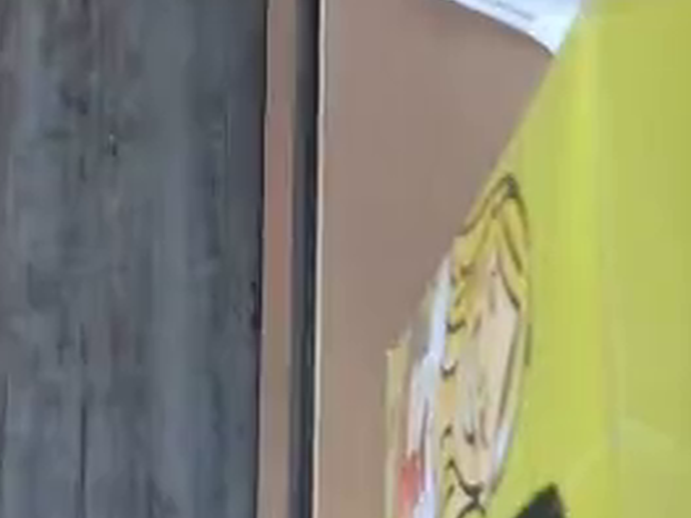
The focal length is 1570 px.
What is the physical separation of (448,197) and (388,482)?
0.054m

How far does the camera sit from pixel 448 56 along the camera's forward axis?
291mm

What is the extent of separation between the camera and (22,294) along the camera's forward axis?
1012 millimetres

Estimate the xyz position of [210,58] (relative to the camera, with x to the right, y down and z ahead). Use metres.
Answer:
(-0.091, -0.135, 1.066)

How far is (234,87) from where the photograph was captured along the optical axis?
1.061 metres

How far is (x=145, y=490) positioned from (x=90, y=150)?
0.744 ft

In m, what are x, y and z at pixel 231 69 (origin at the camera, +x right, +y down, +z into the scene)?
(-0.077, -0.128, 1.065)

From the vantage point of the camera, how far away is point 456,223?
28.3 cm

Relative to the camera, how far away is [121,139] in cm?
104.6

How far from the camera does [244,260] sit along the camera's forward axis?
1030mm

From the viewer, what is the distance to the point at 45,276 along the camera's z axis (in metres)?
1.017

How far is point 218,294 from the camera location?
1.022m

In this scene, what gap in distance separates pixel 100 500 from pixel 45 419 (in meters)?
0.062

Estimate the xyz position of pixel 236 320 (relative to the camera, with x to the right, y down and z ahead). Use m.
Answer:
(-0.070, 0.040, 1.018)

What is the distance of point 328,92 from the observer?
0.946 ft
